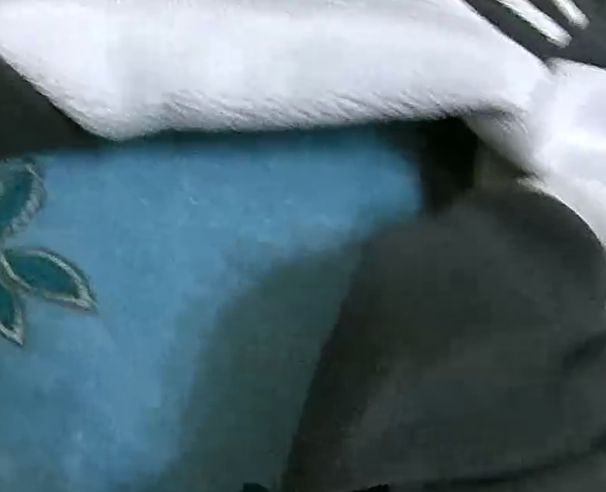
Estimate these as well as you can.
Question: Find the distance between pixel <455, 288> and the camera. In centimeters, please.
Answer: around 11.2 cm

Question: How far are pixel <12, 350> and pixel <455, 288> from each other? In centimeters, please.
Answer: around 10.4 cm

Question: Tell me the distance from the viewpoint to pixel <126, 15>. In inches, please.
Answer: around 4.8 in

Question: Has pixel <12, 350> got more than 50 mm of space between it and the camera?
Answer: yes

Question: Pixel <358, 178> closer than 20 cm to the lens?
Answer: yes

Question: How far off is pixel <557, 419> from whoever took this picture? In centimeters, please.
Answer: around 11.0 cm

